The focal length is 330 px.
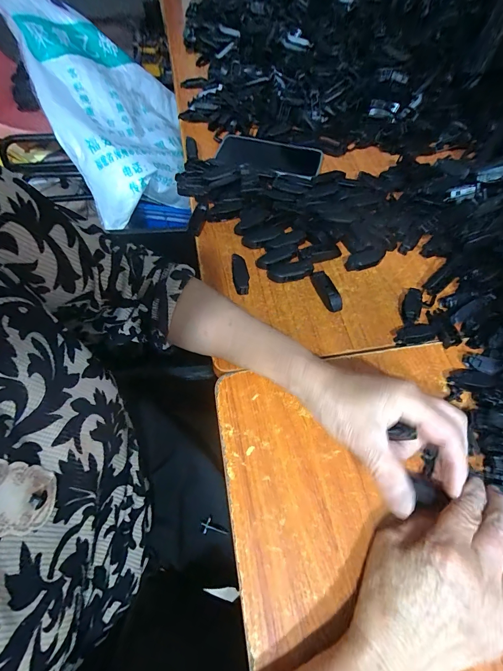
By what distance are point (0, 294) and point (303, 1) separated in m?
0.83

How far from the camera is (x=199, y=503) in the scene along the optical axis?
0.38 meters

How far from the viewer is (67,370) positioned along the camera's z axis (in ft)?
0.83

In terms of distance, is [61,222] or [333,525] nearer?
[61,222]

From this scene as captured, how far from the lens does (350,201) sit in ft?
1.54

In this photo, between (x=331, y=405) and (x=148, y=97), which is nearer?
(x=331, y=405)

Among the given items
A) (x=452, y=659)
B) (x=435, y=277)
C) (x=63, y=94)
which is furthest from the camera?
(x=63, y=94)

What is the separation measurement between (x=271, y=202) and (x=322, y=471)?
35.8cm

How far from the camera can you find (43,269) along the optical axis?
24.3 centimetres

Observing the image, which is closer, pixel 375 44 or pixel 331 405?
pixel 331 405

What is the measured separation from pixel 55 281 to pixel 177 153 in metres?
0.81

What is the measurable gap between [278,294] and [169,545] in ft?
1.03

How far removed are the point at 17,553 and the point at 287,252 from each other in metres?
0.38

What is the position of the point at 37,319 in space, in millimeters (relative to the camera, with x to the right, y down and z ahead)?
(-154, -12, 236)

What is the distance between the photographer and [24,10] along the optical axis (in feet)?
2.70

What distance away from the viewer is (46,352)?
23.8 centimetres

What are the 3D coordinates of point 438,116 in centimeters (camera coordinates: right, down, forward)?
(31.6, -37.1, 55.5)

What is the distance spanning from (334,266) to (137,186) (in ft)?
2.06

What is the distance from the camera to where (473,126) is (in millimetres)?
585

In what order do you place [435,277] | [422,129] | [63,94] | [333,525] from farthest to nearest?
1. [63,94]
2. [422,129]
3. [435,277]
4. [333,525]

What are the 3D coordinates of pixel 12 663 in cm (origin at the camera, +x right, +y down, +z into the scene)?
(-12.9, 17.7, 17.6)

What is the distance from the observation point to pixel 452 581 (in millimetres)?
218

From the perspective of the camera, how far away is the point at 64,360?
253 mm
